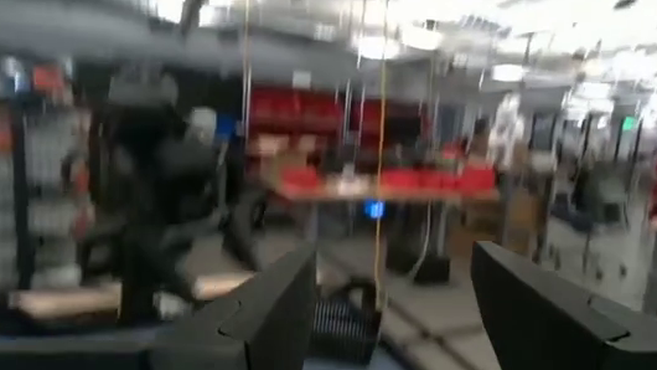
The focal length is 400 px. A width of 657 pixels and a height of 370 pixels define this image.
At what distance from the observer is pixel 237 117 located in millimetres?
4075

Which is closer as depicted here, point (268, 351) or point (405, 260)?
point (268, 351)

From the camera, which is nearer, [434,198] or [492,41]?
[434,198]

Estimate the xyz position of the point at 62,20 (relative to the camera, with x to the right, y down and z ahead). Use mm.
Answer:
(-2369, -1467, 3725)

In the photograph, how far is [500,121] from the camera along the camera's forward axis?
338.0 centimetres

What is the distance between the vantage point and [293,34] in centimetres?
416.4

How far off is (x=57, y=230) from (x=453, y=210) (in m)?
3.224

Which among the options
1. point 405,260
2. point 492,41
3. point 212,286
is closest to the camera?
point 212,286

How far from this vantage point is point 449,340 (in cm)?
224.8

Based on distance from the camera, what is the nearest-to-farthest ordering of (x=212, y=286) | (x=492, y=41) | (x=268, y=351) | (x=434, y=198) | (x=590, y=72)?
1. (x=268, y=351)
2. (x=212, y=286)
3. (x=434, y=198)
4. (x=590, y=72)
5. (x=492, y=41)

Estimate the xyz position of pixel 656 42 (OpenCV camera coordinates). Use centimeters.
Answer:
(280.8, -121.6, 323.2)

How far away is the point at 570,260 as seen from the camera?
368.6 centimetres

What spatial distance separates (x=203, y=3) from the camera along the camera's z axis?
3.943 metres

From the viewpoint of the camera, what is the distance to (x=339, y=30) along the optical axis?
13.879ft

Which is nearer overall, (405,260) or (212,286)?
(212,286)

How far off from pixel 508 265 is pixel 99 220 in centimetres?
34.0

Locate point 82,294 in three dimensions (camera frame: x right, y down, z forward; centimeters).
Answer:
(-44.0, 19.7, 74.2)

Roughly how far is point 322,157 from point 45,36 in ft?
8.796

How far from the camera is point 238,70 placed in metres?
4.084

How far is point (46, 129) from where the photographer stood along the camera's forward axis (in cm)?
240.0

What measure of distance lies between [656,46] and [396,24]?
2.341 meters

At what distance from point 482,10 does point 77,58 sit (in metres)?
3.873

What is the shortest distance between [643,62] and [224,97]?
3.878 meters
